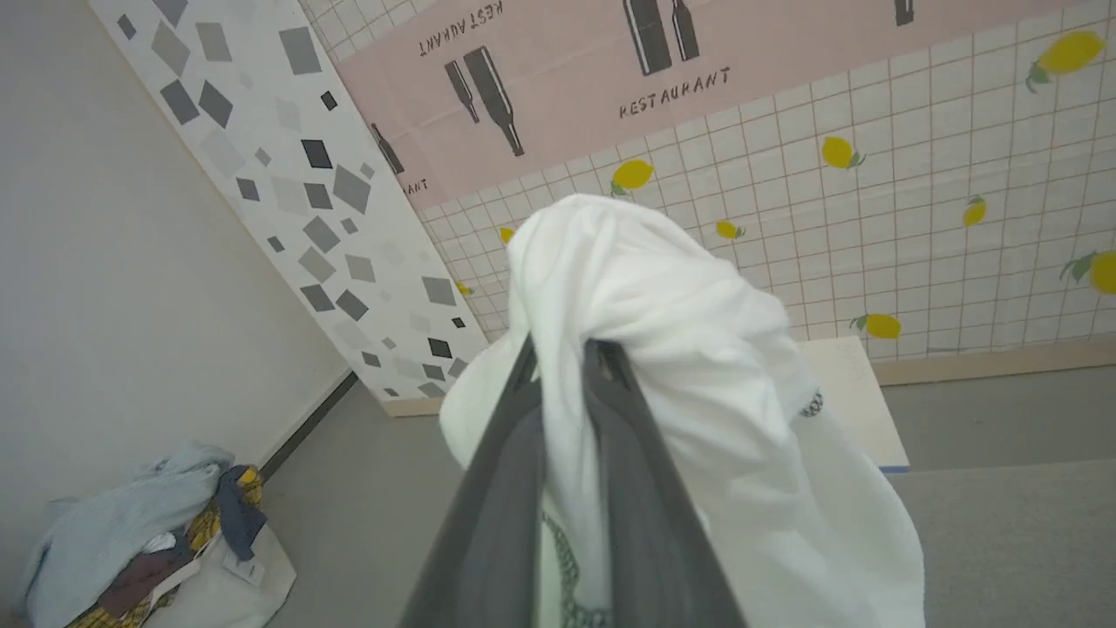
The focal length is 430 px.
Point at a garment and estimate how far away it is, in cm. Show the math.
Position in the image: (241, 517)
Edges: (232, 468), (250, 559)
Span in the image = sqrt((250 - 232)^2 + (559 - 468)^2) = 93 px
Physical span: about 20.1 cm
Distance = focal length * physical span / span in the image = 430 * 20.1 / 93 = 92.9 cm
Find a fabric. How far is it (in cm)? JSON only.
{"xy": [106, 526], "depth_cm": 75.1}
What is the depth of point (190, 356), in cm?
122.3
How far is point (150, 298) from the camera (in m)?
1.15
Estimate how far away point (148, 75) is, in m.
0.89
